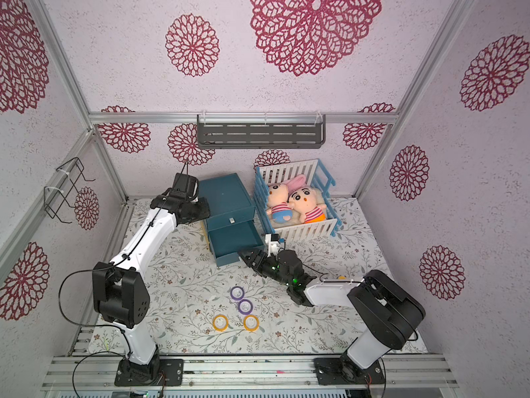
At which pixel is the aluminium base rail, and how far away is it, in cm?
(284, 371), 76.8 cm
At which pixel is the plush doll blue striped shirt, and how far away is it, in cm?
(282, 213), 103.8 cm
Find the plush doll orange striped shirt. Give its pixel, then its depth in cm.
(304, 200), 102.0 cm
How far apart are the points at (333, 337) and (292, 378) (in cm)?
19.4
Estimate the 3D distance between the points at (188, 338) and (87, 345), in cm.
33.6
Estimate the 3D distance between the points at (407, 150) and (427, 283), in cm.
49.3
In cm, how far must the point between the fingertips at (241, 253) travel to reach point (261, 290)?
17.2
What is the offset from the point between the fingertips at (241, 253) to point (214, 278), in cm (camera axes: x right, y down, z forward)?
-10.3, 10.7, 8.9
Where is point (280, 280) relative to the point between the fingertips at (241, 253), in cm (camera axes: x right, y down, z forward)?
11.2, 6.6, -11.6
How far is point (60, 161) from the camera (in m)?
0.822
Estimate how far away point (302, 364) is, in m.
0.787
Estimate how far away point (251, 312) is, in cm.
87.7
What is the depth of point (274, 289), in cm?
93.1
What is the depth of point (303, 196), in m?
1.030
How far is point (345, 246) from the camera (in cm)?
105.5
